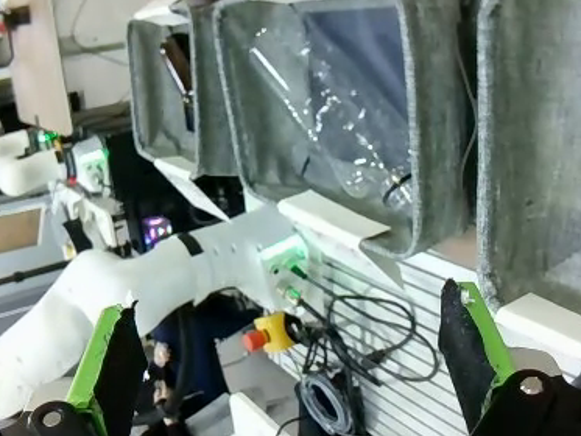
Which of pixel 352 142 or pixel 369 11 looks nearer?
pixel 369 11

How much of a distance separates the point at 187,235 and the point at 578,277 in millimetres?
685

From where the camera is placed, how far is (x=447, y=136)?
0.414 meters

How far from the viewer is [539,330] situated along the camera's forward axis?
33.8 centimetres

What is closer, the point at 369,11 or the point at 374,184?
the point at 369,11

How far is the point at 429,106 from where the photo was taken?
0.393m

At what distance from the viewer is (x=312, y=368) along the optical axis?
41.66 inches

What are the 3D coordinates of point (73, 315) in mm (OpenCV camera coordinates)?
(-328, 152, 819)

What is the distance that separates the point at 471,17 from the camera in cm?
40.7

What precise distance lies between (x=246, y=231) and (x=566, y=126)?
668 mm

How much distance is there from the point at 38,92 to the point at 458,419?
78.03 inches

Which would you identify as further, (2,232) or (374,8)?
(2,232)

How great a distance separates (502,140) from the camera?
350 millimetres

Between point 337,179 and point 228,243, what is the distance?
373 mm

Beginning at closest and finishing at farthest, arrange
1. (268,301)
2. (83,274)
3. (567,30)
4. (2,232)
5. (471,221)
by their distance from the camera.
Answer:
(567,30)
(471,221)
(83,274)
(268,301)
(2,232)

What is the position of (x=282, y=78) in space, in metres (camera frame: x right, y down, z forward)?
(-0.008, -0.156, 0.628)

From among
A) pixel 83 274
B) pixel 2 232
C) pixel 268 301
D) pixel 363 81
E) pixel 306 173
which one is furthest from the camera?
pixel 2 232

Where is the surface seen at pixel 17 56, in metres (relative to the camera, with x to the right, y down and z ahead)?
(-1.248, -0.726, 2.330)

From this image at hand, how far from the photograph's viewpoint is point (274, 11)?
0.588 meters

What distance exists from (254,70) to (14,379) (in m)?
0.561

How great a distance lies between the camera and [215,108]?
0.677 m

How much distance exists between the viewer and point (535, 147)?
37.4cm

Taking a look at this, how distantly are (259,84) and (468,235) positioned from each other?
287mm
